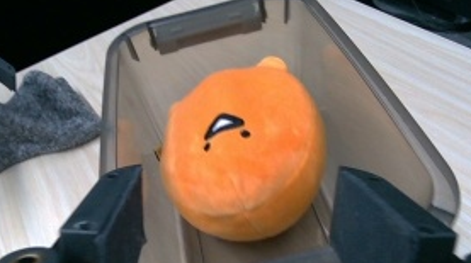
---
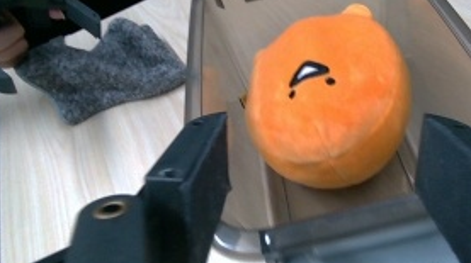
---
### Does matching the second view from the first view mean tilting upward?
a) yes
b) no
b

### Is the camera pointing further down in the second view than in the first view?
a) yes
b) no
a

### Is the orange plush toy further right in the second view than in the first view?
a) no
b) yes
b

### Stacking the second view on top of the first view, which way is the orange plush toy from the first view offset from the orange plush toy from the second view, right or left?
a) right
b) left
b

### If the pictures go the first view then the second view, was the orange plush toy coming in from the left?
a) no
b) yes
b

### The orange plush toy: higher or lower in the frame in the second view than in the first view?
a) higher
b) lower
a

